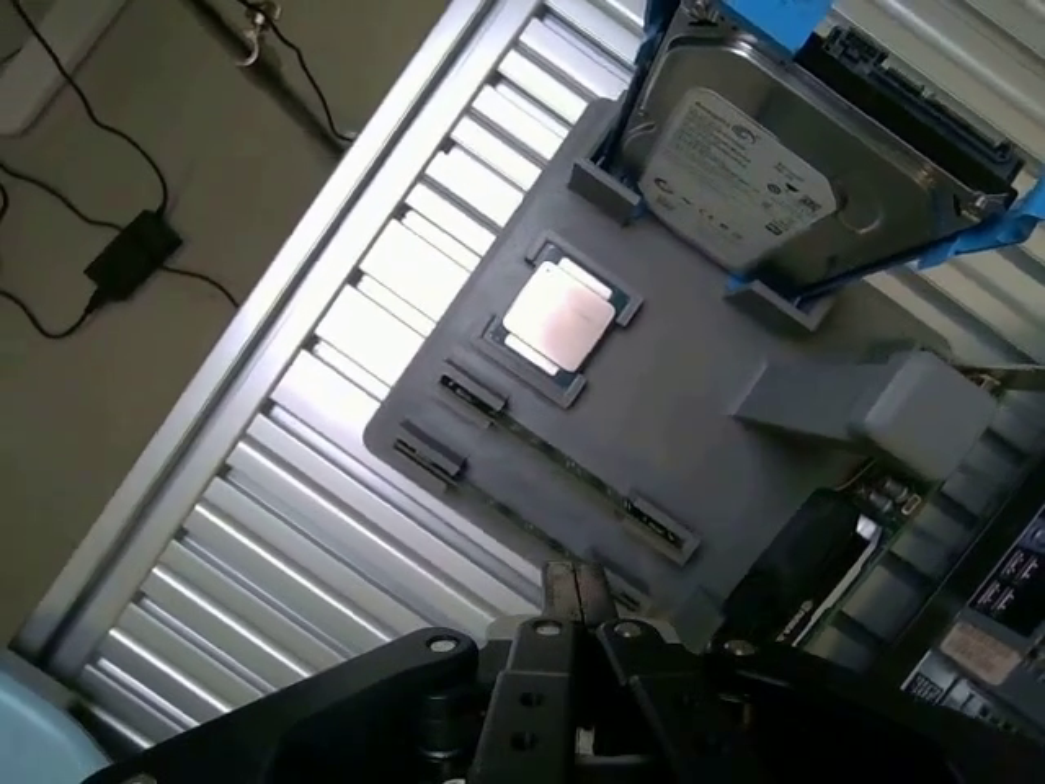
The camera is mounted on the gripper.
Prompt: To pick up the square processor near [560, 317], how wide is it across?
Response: ~4.2 centimetres

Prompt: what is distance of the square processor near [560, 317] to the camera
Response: ~29.8 centimetres

